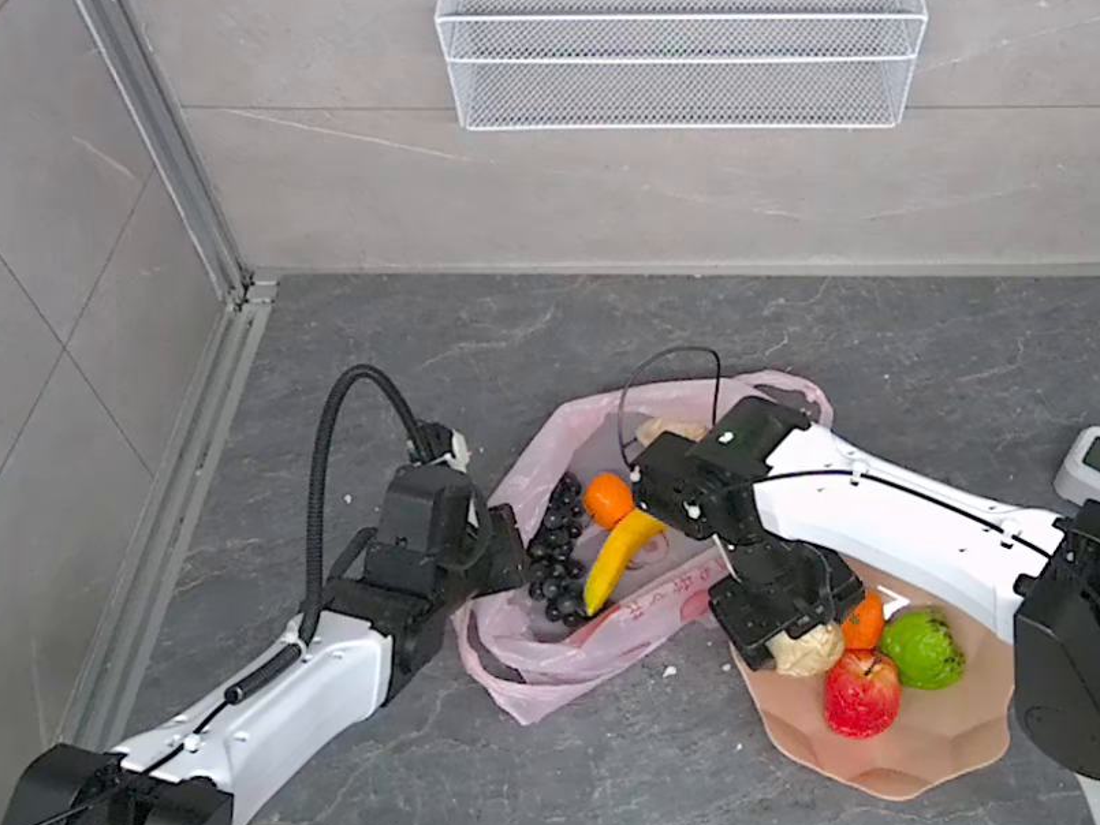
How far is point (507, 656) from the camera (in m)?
0.831
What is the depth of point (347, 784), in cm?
84.8
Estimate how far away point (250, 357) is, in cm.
116.6
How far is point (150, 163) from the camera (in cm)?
109.4
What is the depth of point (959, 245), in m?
1.239
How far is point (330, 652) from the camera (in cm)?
58.7
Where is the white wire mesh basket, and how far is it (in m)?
(526, 47), 0.901 m
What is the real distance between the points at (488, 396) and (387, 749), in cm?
38.8
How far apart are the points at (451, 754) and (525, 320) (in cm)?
50.9
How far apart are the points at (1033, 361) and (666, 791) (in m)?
0.637
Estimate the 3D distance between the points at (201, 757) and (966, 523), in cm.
40.8
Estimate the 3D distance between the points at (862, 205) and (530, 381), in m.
0.451
